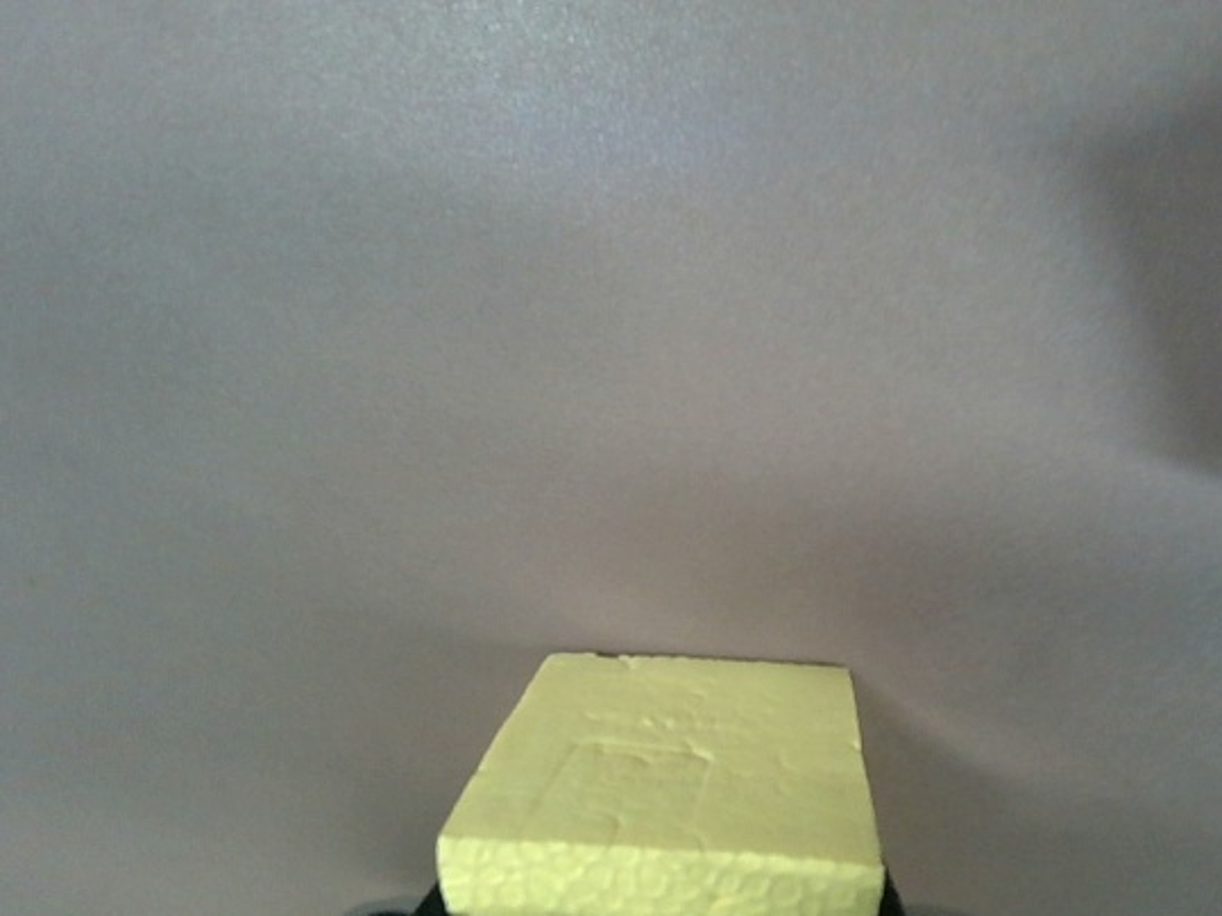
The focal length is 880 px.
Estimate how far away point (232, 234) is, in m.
0.15
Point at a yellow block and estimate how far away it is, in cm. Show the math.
Pixel: (663, 855)
Opposite edges: (440, 871), (883, 871)
Apparent size = 883 - 440 = 443 px
Actual size ~ 5.9 cm
Distance = focal length * actual size / apparent size = 880 * 5.9 / 443 = 11.7 cm
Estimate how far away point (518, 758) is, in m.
0.13
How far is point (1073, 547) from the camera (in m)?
0.16
